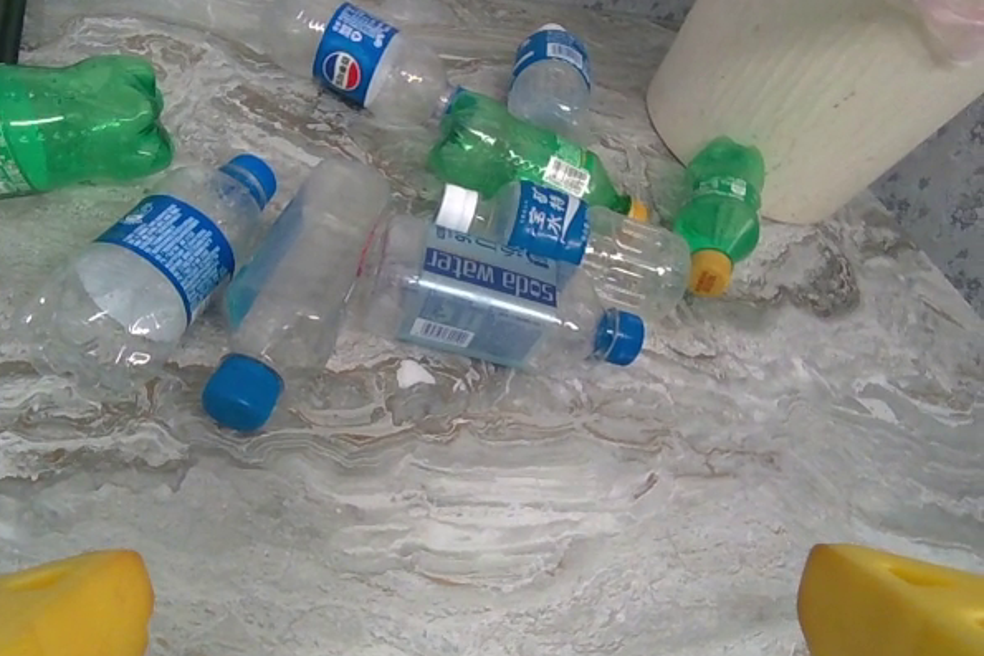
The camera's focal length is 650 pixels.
Question: From the camera's view, is it untrue that the white cap near 457,212 is not to the right of the green bottle near 12,129?
Answer: yes

Question: As a shutter curtain closes across the frame starting from the right, which is hidden last, the green bottle near 12,129 or the white cap near 457,212?
Answer: the green bottle

